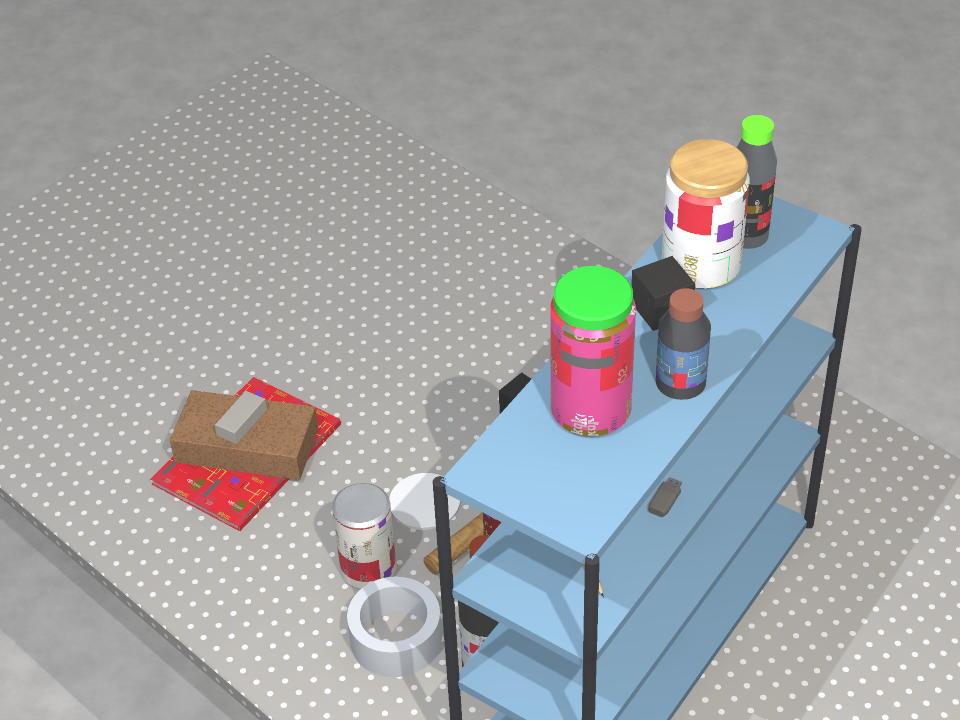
1. Is the camera more than 10 ft away from the coaster at (418, 502)? Yes or no?
no
2. Which is closer: the bottle at (758, 177), the block at (240, 417)? Tell me briefly.
The bottle is closer to the camera.
3. please estimate depth for the box at (257, 449)
Tell me briefly.
Looks like 7.3 ft.
4. Which is farther out, the spot at pixel (172, 95) or the spot at pixel (804, 312)? Tell me briefly.
The spot at pixel (172, 95) is further away.
5. Tell me whether the spot at pixel (532, 426) is closer to the camera than the spot at pixel (529, 371). Yes or no?
yes
6. How far from the camera would you say the spot at pixel (641, 323) is? Tell me briefly.
Approximately 5.7 ft.
